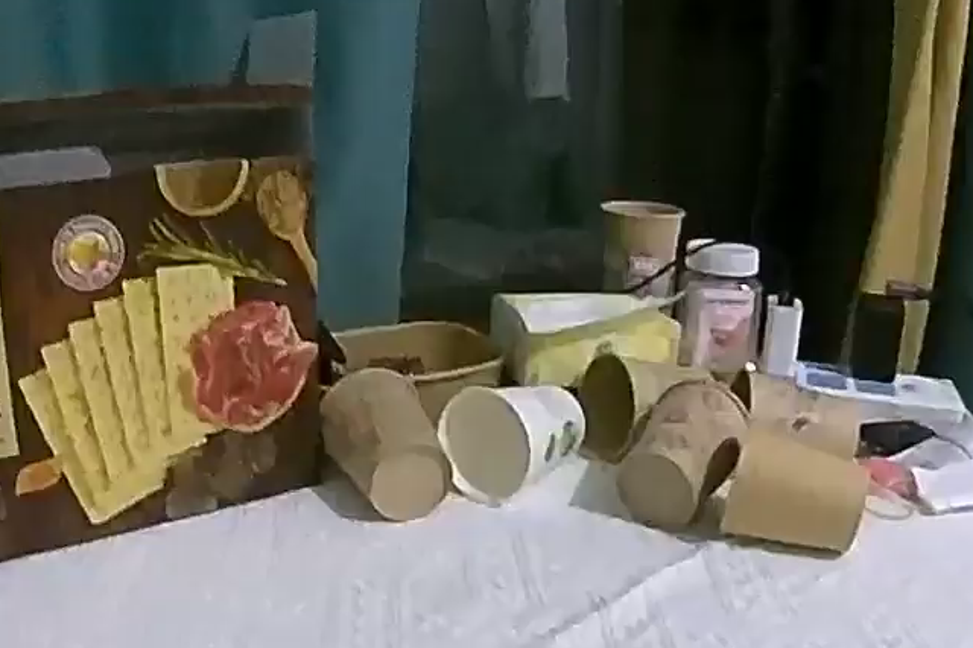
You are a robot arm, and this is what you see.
**Question:** Would the brown paper cup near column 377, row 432 slide through a gap that the cracker box near column 40, row 323 only barely fits through? Format: JSON
**Answer:** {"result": "yes"}

**Question:** With a single light equally far from each, which of the cracker box near column 40, row 323 or the brown paper cup would shade a bigger patch of the surface behind it? Format: JSON
**Answer:** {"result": "the cracker box"}

